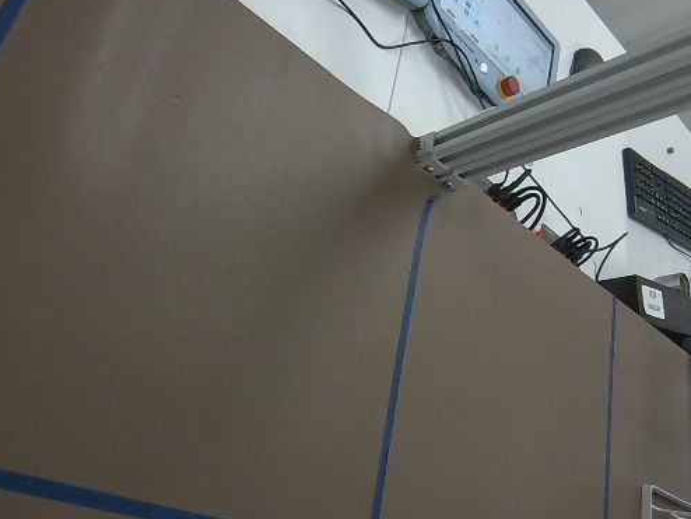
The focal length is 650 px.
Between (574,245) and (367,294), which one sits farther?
(574,245)

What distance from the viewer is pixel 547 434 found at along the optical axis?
0.740 metres

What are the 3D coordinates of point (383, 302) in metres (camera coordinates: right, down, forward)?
(0.036, 0.040, 0.600)

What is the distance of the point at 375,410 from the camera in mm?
569

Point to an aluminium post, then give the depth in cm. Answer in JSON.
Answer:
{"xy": [620, 91], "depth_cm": 51.2}

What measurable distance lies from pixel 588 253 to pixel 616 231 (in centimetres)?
28.5

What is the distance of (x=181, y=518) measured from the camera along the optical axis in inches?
17.14

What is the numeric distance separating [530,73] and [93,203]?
795 mm

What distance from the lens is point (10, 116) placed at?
41.0cm

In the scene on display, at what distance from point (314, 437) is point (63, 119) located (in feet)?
0.969

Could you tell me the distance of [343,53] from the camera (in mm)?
783

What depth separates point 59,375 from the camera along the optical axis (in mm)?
402

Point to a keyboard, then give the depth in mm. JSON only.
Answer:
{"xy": [669, 203], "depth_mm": 1366}

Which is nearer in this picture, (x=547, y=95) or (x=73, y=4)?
(x=73, y=4)

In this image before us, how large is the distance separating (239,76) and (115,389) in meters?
0.267

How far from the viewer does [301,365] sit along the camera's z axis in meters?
0.524

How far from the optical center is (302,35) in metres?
0.743

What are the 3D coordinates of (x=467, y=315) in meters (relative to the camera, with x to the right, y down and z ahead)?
(0.129, 0.059, 0.681)

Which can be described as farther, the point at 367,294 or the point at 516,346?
the point at 516,346
